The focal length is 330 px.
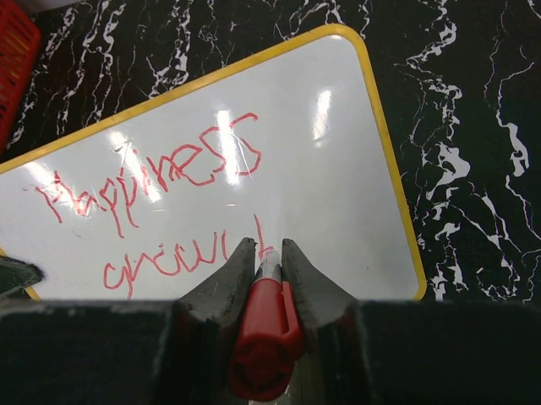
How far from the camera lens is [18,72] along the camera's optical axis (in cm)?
52.2

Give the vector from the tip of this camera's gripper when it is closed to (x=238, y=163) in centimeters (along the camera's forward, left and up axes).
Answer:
(7.1, 2.1, 4.8)

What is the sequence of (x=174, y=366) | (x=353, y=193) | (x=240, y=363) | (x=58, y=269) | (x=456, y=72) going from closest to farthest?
(x=174, y=366) → (x=240, y=363) → (x=353, y=193) → (x=58, y=269) → (x=456, y=72)

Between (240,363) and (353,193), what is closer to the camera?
(240,363)

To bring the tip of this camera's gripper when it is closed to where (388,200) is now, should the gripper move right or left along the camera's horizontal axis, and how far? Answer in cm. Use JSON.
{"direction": "right", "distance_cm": 8.1}

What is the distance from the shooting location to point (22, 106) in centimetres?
52.4

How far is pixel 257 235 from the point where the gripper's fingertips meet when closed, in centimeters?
9.3

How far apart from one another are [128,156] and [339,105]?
14.2 cm

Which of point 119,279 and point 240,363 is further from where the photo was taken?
point 119,279

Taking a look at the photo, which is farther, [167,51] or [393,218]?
[167,51]

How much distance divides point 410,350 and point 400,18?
1.392 ft

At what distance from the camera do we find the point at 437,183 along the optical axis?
0.979 ft

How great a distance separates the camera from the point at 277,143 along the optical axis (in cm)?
21.5

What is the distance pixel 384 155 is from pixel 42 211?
24.4 cm

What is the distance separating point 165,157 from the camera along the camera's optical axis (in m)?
0.220

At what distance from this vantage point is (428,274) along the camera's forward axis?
0.909 feet

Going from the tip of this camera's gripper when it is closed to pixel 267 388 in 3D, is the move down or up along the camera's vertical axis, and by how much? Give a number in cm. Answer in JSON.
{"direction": "down", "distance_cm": 1.8}

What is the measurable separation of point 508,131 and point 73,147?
354 millimetres

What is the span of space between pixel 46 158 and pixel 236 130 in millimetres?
133

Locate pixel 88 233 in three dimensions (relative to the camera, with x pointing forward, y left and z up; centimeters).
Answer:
(24.4, 13.8, -2.0)

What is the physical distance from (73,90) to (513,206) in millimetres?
584

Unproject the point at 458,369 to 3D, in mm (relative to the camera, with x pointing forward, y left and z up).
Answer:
(30, -17, -15)

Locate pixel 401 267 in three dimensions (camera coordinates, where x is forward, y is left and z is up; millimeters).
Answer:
(245, -95, -46)

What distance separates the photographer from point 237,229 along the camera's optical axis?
240mm

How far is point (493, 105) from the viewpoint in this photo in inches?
12.05

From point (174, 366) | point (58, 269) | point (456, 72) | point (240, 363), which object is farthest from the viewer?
point (456, 72)

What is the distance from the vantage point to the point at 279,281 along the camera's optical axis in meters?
0.105
